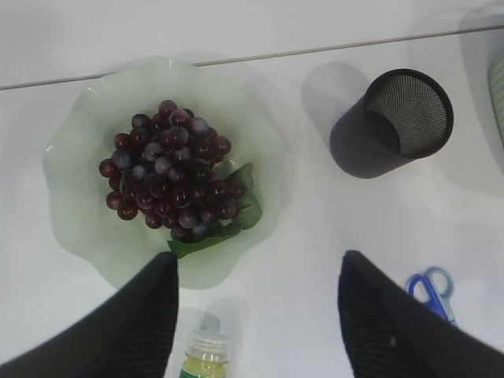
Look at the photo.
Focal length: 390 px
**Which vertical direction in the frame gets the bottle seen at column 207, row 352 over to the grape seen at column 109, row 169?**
Up

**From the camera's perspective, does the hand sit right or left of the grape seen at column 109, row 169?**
Right

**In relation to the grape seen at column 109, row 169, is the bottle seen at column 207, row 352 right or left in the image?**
Right

